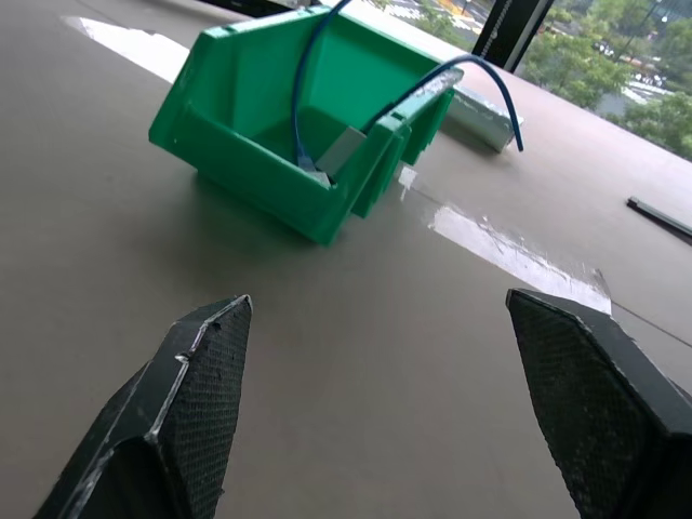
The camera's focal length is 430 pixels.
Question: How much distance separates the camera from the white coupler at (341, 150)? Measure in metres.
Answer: 0.286 meters

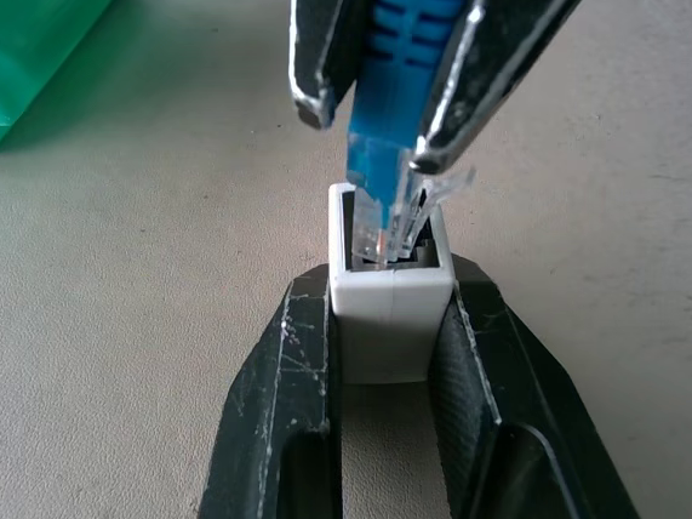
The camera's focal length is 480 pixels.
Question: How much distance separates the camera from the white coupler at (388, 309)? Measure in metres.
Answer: 0.072 meters

